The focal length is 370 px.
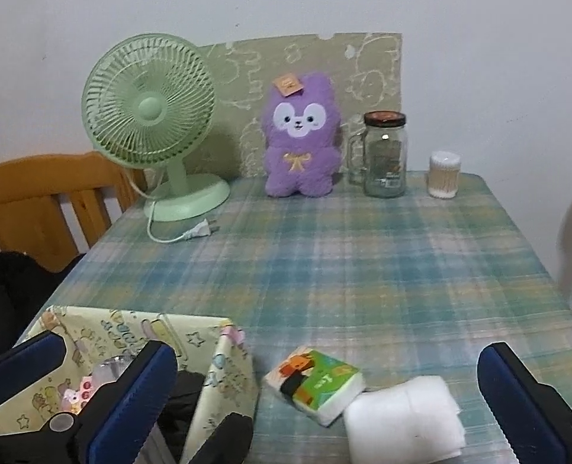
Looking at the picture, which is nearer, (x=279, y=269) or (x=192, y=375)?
(x=192, y=375)

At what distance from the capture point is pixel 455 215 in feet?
1.780

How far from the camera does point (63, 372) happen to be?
0.289 m

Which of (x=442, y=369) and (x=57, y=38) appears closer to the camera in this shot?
(x=442, y=369)

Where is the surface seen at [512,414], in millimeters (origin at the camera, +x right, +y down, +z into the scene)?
(61, 51, 77)

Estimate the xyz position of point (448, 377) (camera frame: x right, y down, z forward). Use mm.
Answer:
(149, 136, 296)

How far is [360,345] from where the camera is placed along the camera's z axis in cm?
35.0

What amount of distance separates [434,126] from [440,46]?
0.163 metres

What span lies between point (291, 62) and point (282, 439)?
612 mm

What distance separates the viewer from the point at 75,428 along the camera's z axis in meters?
0.068

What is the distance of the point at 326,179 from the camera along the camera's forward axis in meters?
0.642

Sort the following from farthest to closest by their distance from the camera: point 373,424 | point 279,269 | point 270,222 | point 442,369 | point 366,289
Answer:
point 270,222 → point 279,269 → point 366,289 → point 442,369 → point 373,424

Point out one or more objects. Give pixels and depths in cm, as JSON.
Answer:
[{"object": "green-and-orange tissue pack", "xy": [321, 382], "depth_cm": 27.5}, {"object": "purple plush toy", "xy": [300, 136], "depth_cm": 60.9}, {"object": "yellow patterned fabric box", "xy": [223, 385], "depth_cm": 22.6}]

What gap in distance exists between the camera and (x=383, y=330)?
36.2 centimetres

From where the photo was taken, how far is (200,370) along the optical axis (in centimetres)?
28.7

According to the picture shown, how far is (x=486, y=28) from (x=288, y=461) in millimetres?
738

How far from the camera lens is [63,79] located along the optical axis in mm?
685
